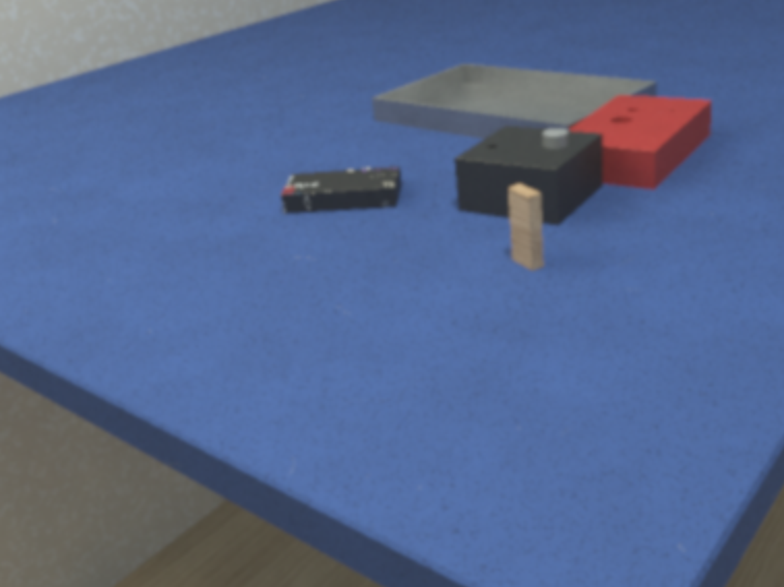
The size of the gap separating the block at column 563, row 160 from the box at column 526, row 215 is 5.5 cm.
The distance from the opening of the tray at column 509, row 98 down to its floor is 2.1 cm.
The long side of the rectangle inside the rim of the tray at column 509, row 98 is 23.4 cm.
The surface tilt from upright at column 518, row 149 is 90 degrees.
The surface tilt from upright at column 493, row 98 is 90 degrees.
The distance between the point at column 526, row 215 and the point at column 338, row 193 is 19.3 cm.
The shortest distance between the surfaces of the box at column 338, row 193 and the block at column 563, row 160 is 5.2 cm.
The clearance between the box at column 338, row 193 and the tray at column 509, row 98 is 13.2 cm.
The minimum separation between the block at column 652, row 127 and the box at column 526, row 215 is 14.4 cm.
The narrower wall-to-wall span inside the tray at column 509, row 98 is 14.4 cm.
